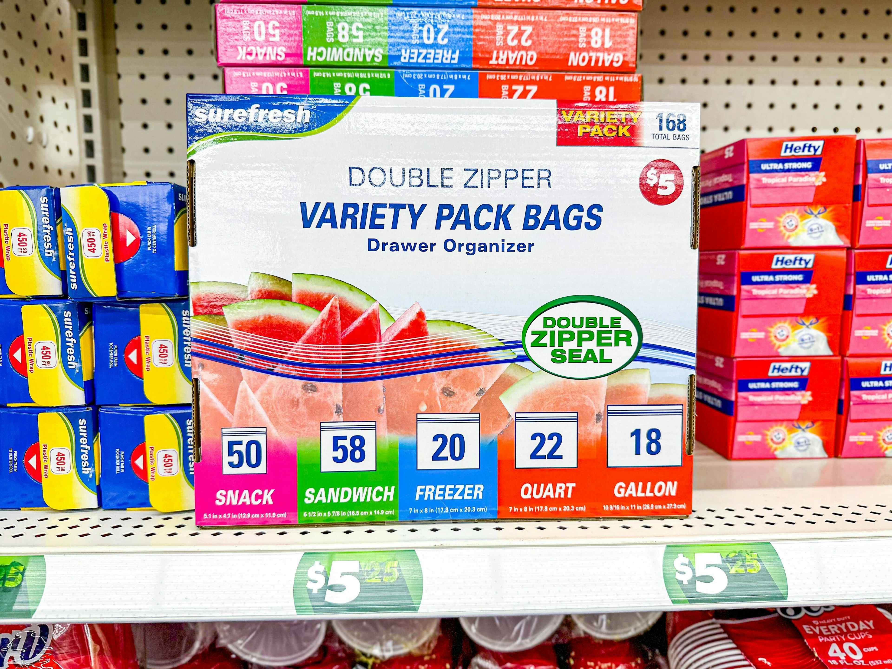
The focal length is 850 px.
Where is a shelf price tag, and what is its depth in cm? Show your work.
Location: (358, 582)
Edges: (294, 585), (423, 580)
Apparent span = sqrt((423 - 294)**2 + (585 - 580)**2) = 129 px
Physical span ~ 6.9 cm
Distance from the camera = focal length * physical span / apparent span = 850 * 6.9 / 129 = 45.5 cm
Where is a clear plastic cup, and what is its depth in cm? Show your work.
Location: (387, 635)
Edges: (338, 635), (439, 631)
Apparent span = sqrt((439 - 338)**2 + (635 - 631)**2) = 101 px
Physical span ~ 6.2 cm
Distance from the camera = focal length * physical span / apparent span = 850 * 6.2 / 101 = 52.2 cm
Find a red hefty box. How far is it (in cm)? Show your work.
Location: (777, 193)
Edges: (700, 207), (852, 180)
Apparent span = sqrt((852 - 700)**2 + (207 - 180)**2) = 154 px
Physical span ~ 11.0 cm
Distance from the camera = focal length * physical span / apparent span = 850 * 11.0 / 154 = 60.7 cm
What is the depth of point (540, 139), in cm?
47.5
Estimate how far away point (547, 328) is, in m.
0.48
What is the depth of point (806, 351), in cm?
62.3
